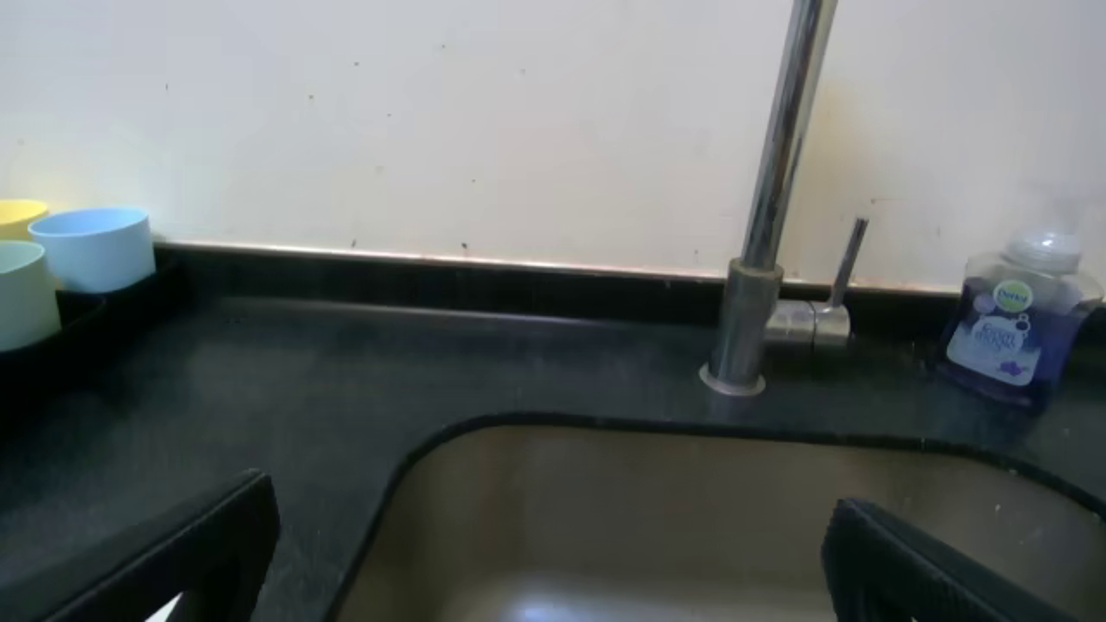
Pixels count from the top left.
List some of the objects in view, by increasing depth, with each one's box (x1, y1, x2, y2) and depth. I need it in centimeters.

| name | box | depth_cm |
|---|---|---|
| metal faucet | [700, 0, 868, 396] | 39.3 |
| purple soap bottle | [937, 226, 1103, 409] | 39.7 |
| black tray | [0, 261, 185, 416] | 41.4 |
| stainless steel sink | [337, 427, 1106, 622] | 42.6 |
| blue plastic cup | [29, 207, 156, 294] | 43.1 |

